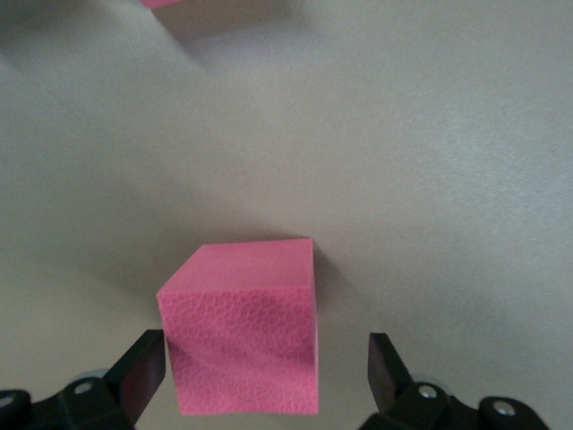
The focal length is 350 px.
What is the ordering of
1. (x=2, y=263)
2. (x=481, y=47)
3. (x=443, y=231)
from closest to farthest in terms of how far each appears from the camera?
(x=481, y=47), (x=443, y=231), (x=2, y=263)

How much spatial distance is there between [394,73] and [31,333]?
0.255m

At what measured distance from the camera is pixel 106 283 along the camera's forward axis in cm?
20.0

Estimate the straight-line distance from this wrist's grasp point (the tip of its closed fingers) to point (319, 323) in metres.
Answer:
0.044

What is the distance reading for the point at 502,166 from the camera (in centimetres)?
17.0

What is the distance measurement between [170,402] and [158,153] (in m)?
0.156

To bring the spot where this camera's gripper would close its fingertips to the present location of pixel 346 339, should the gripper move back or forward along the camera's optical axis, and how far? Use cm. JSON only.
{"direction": "forward", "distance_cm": 3.6}

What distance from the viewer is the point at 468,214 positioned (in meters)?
0.177

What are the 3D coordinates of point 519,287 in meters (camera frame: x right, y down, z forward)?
(0.124, 0.037, 0.186)

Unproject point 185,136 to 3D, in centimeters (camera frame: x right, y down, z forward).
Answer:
(-5.2, -4.2, 17.5)

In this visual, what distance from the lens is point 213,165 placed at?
178 mm

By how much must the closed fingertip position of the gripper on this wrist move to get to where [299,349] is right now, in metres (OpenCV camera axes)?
(0.014, -0.012, -0.031)

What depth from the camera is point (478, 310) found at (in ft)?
0.625

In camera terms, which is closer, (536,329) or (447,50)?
(447,50)

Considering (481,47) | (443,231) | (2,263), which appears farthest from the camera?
(2,263)

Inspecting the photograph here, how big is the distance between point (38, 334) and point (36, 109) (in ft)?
0.440

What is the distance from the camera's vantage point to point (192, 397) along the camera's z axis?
14.1cm

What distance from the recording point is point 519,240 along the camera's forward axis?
0.179 metres

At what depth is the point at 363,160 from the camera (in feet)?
0.569

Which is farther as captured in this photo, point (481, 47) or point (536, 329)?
point (536, 329)

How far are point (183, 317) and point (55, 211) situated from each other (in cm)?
11.4

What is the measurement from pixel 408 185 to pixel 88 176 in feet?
0.551

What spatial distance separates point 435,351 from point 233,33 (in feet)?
0.658

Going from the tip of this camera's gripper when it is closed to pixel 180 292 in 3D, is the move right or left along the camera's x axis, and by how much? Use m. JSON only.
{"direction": "left", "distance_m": 0.031}

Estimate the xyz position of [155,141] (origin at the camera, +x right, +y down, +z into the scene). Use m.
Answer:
(-0.069, -0.039, 0.177)

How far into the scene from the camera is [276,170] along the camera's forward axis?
177mm

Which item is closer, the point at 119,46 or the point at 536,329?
the point at 119,46
